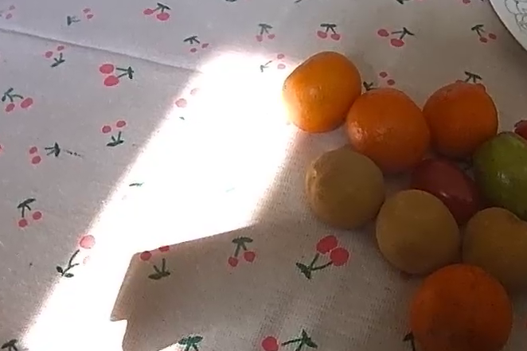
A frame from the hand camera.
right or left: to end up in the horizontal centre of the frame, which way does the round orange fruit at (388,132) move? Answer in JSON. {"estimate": "left"}
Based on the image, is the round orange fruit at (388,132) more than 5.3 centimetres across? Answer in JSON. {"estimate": false}
